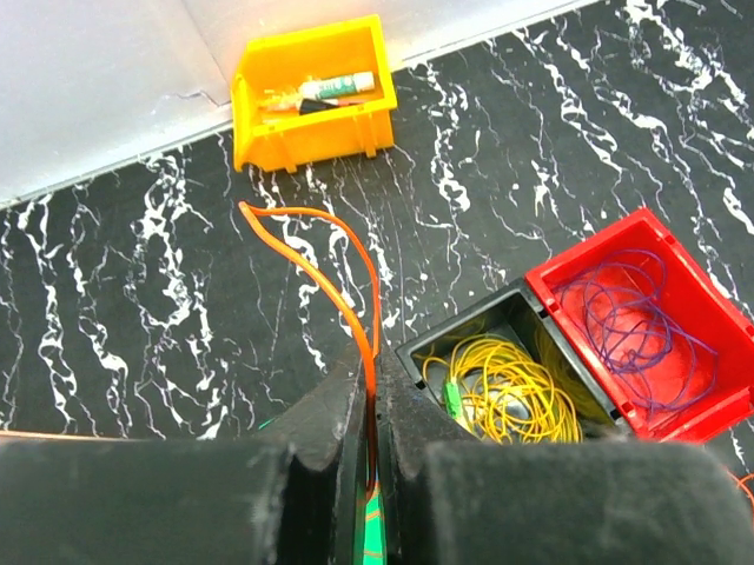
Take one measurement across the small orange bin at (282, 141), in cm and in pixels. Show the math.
Real size ≈ 13.4 cm
Edges: (296, 32), (321, 159)
Apparent size = √((321 − 296)² + (159 − 32)²) = 129 px
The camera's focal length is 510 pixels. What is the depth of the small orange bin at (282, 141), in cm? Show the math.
Depth = focal length × real size / apparent size = 510 × 13.4 / 129 = 53.0 cm
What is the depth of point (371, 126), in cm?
50.6
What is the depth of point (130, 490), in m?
0.032
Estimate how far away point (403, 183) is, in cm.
54.2
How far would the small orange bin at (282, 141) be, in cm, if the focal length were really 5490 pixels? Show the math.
Depth = focal length × real size / apparent size = 5490 × 13.4 / 129 = 570.3 cm
